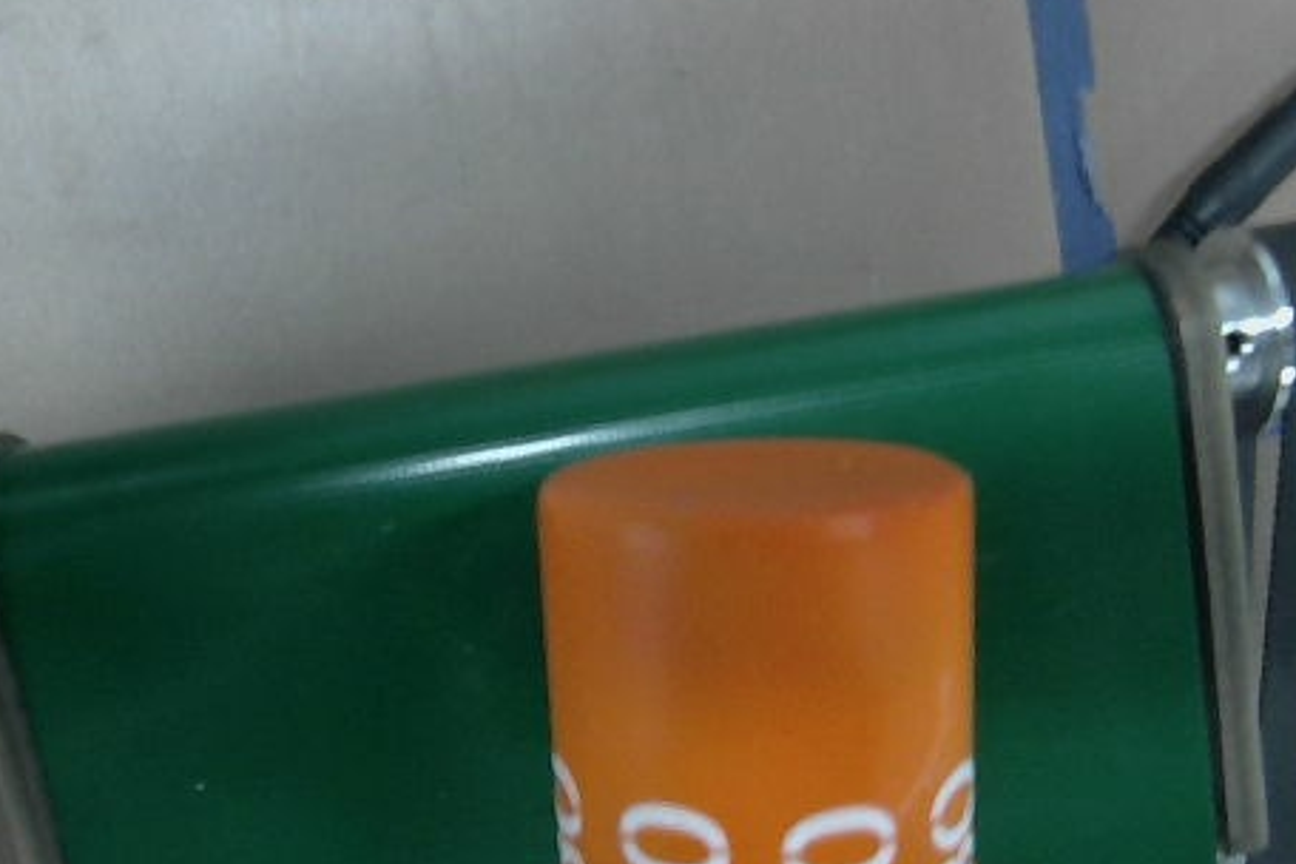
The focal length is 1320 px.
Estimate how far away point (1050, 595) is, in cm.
17.0
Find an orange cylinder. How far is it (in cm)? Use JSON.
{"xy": [754, 598], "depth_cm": 11.6}
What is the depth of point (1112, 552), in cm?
16.9
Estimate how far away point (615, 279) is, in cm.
22.9
